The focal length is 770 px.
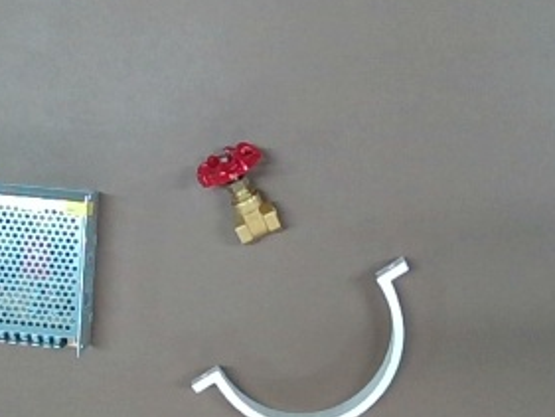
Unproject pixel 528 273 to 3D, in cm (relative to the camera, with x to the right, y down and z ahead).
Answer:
(20.2, 5.3, 61.8)

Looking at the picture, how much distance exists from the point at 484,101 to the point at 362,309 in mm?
190

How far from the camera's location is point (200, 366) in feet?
2.080

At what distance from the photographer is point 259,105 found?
2.012 feet

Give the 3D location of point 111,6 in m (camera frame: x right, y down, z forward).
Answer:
(-0.130, -0.157, 0.611)

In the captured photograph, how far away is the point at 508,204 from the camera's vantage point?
614 mm

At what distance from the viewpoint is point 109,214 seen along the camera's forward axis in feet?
2.050

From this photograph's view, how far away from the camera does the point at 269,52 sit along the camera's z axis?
2.000ft

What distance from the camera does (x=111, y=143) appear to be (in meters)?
0.620

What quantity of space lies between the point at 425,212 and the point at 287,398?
0.191m

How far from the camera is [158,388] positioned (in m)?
0.637

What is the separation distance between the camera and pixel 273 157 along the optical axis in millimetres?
617

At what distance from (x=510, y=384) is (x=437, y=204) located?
0.162 m

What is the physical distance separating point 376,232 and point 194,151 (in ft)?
0.523

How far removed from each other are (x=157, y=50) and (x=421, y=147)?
8.74 inches

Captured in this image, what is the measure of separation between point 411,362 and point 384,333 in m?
0.034

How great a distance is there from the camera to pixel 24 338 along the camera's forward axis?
1.989ft

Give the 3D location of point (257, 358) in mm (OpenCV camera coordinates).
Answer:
(-17, 126, 631)
